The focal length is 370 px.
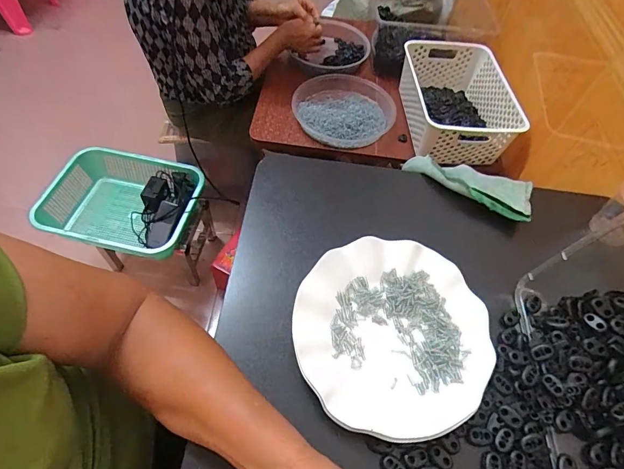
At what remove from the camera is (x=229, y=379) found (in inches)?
11.33

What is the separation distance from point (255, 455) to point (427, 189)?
38.4cm

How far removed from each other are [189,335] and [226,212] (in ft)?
3.75

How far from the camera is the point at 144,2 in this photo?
82.2cm

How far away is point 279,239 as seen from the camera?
43.4 centimetres

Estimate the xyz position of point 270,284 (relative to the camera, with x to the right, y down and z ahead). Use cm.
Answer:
(-4.5, 5.5, 40.0)

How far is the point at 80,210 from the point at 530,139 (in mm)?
1193

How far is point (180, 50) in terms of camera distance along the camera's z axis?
2.835 ft

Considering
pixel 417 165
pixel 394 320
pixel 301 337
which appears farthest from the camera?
pixel 417 165

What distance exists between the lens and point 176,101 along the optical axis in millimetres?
1055

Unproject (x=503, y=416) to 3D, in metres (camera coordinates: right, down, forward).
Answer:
(0.172, 0.163, 0.334)

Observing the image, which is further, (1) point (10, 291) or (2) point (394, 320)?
(2) point (394, 320)

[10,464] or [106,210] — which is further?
[106,210]

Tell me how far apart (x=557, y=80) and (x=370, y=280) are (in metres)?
0.61

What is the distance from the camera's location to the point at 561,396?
33.6 cm

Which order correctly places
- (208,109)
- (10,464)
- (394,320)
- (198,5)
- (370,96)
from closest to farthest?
(10,464) → (394,320) → (198,5) → (370,96) → (208,109)

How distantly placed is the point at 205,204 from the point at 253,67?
1.518 ft

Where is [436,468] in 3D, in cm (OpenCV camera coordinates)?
(10.4, 19.5, 30.8)

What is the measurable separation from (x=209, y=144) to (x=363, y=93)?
52.1cm

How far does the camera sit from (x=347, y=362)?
345mm

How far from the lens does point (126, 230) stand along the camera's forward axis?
1.09m

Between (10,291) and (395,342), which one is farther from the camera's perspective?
(395,342)

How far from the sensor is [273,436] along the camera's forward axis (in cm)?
25.4
